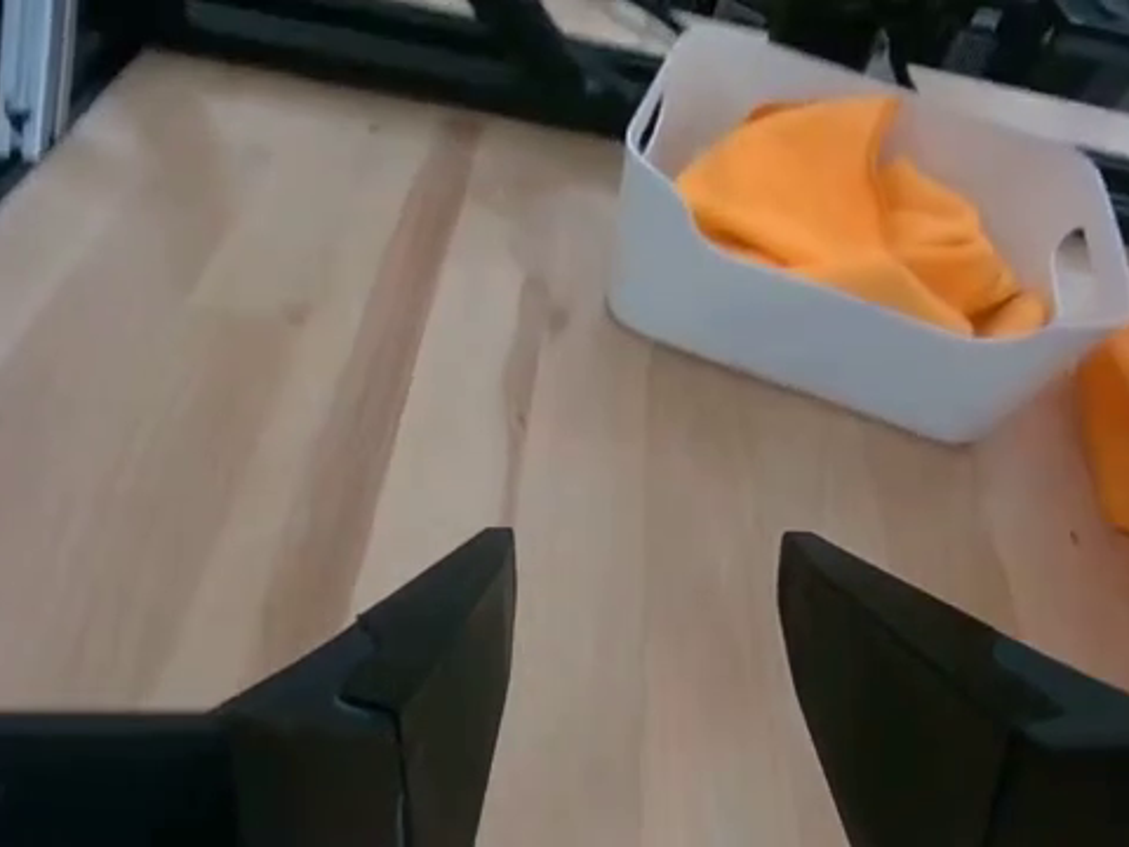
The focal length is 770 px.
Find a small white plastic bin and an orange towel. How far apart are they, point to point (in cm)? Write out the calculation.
Small white plastic bin: pixel (723, 307), depth ≈ 30.4 cm
Orange towel: pixel (847, 219), depth ≈ 32.0 cm
Offset across the image ≈ 6.8 cm
Depth offset = 32.0 − 30.4 = 1.6 cm
Total distance = √(offset across the image² + depth offset²) = √(6.8² + 1.6²) = 7.0 cm
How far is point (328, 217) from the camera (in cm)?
34.3
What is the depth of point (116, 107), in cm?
36.7
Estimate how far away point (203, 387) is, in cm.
27.5
